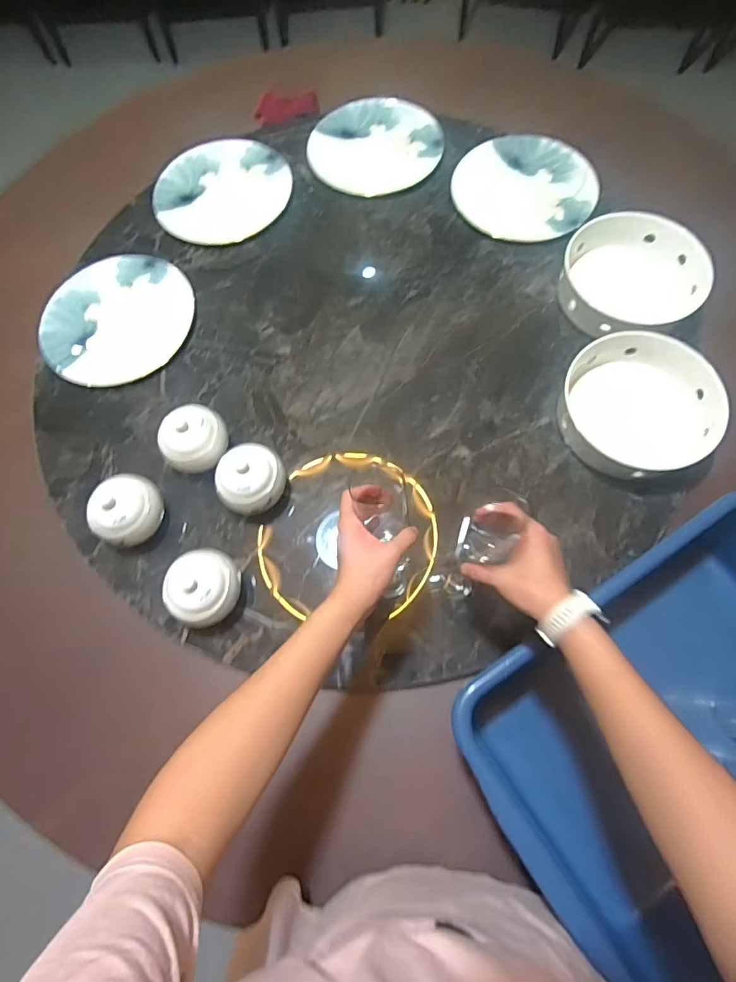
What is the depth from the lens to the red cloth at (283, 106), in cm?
109.5
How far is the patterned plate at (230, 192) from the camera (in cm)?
98.9
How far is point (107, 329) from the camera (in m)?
0.887
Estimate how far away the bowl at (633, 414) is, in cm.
77.1
